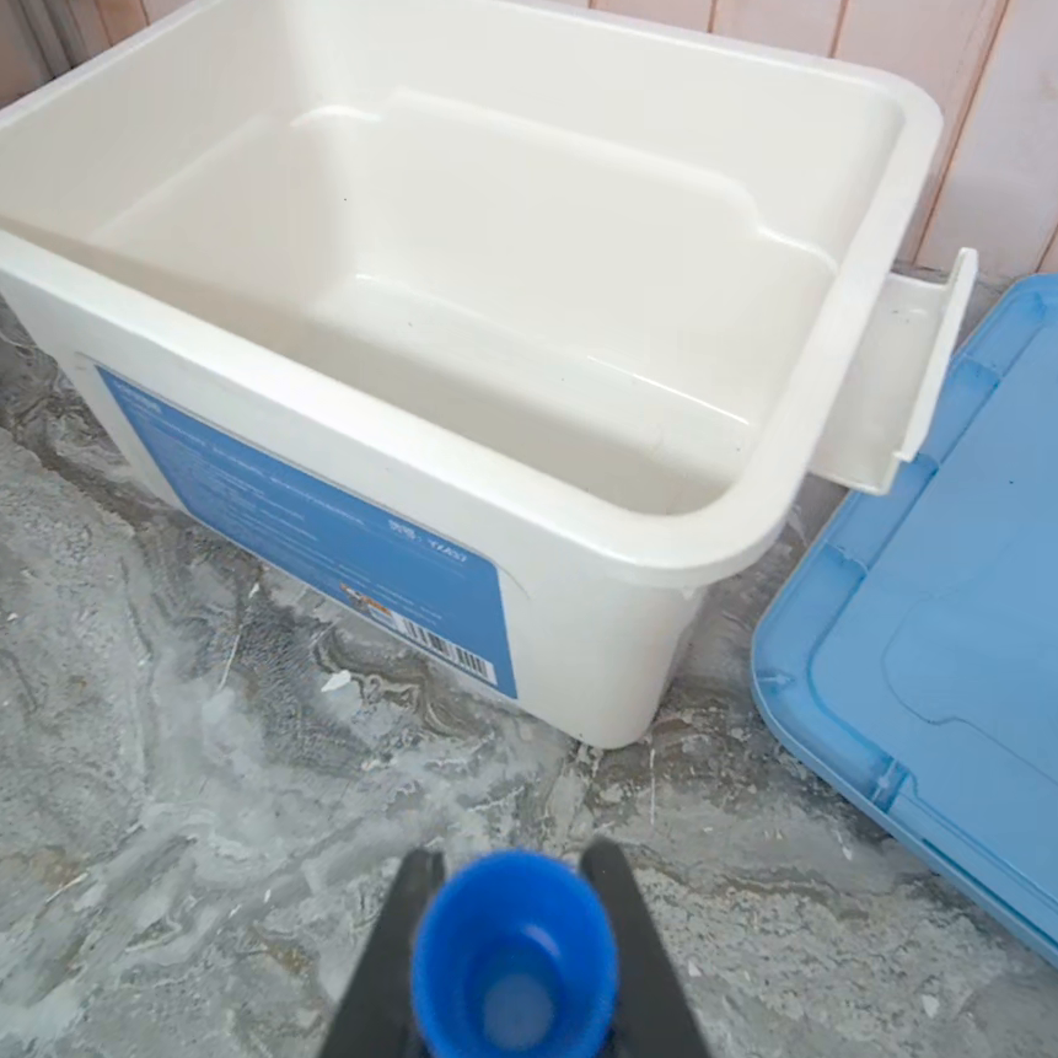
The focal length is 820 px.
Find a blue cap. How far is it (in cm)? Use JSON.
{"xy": [511, 963], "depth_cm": 7.3}
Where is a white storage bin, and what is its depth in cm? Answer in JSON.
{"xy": [446, 262], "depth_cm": 47.8}
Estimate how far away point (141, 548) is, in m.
0.401
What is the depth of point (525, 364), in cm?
46.0
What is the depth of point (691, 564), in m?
0.179
